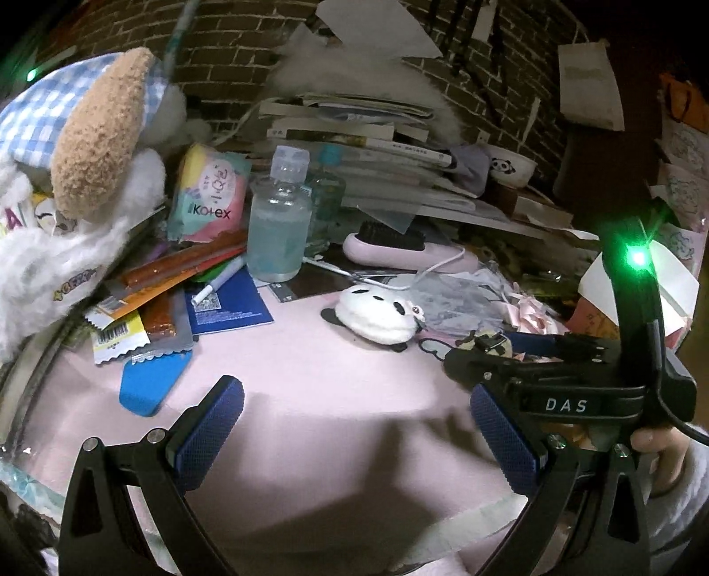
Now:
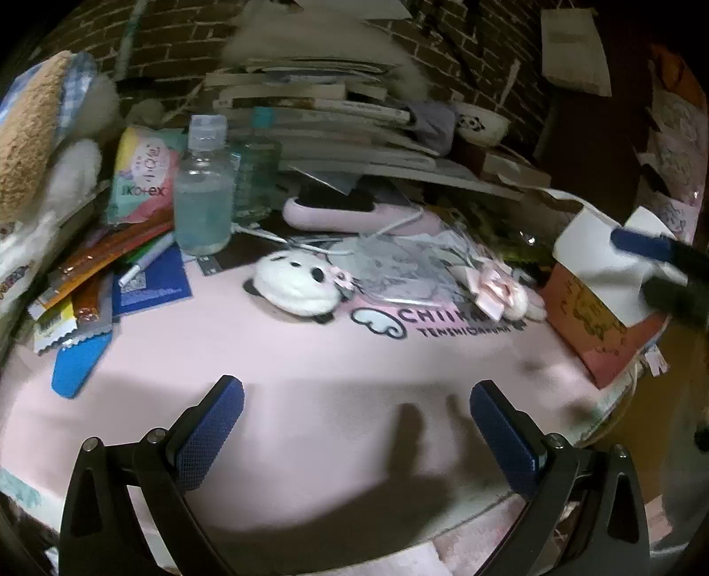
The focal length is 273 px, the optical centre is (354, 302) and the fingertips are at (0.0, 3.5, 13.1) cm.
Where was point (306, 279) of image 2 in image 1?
[390, 311]
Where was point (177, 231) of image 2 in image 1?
[252, 256]
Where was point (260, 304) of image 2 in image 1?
[340, 332]
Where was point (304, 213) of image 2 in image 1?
[365, 249]
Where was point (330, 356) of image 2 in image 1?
[408, 381]
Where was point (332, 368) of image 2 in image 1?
[410, 392]
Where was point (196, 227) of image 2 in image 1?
[275, 255]
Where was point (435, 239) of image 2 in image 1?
[474, 277]
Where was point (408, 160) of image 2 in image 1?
[451, 202]
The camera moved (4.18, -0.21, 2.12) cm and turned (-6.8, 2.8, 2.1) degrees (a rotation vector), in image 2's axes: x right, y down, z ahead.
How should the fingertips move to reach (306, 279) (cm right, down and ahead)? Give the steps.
In image 1: (390, 311)
Lens distortion: small
With the camera's turn undone = (390, 311) rotated by (6.8, -2.8, -2.1) degrees = (376, 277)
Parallax in x = 376 − 306 = 70 px
Pixels from centre = 376 − 354 = 22 px
Depth = (focal length × move right − pixels from centre × move ahead) ÷ parallax = (273 × 4.18 − 22 × 2.12) ÷ 70 = (1141.14 − 46.64) ÷ 70 = 1094.5 ÷ 70 = 15.6 cm
Right of the camera = (x − centre x) × depth ÷ focal length = (306 − 354) × 15.6 ÷ 273 = -2.7 cm
Down from the camera = (y − centre y) × depth ÷ focal length = (279 − 302) × 15.6 ÷ 273 = -1.3 cm
From the fingertips = (right, down, depth) − fingertips = (-2.7, -1.3, 15.6) − (0.0, 3.5, 13.1) = (-2.7, -4.8, 2.5) cm
Is that point where the fingertips would close? no
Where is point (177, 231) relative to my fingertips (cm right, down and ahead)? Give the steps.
In image 1: (252, 256)
Lens distortion: too large to triangulate
Depth ≈ 16.9 cm
Right of the camera ≈ -13.3 cm
Down from the camera ≈ -5.3 cm
From the fingertips = (right, down, depth) − fingertips = (-13.3, -5.3, 16.9) − (0.0, 3.5, 13.1) = (-13.3, -8.8, 3.8) cm
Is that point where the fingertips would close? no
